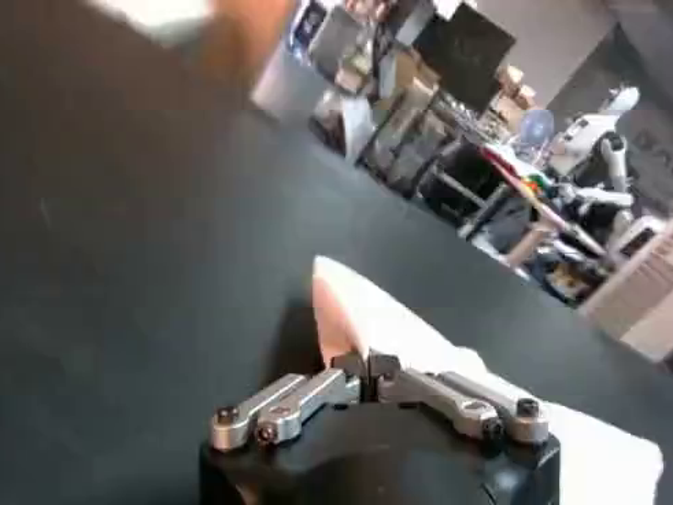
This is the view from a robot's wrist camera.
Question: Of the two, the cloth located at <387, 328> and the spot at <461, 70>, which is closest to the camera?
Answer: the cloth located at <387, 328>

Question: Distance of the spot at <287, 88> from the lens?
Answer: 442.6 cm

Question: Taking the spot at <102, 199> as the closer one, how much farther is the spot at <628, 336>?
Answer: 115.1 cm

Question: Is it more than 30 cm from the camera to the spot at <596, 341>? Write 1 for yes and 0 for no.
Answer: 1

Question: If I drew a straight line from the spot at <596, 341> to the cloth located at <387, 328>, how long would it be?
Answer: 53.3 cm

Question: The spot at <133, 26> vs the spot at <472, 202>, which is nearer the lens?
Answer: the spot at <133, 26>

